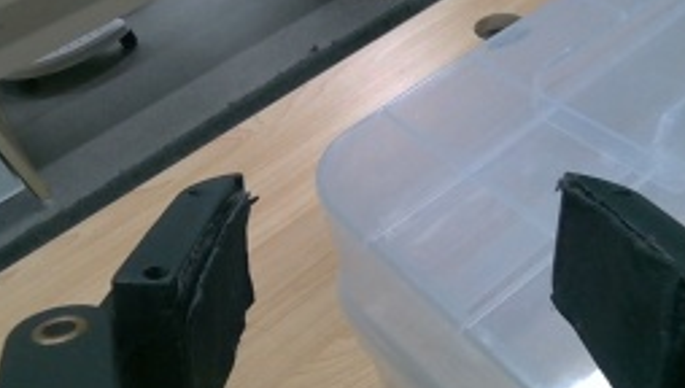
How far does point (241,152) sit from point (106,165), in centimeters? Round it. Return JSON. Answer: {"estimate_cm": 114}
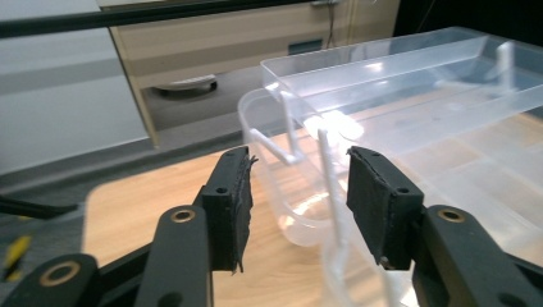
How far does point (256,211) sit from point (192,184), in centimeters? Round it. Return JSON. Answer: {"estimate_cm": 11}
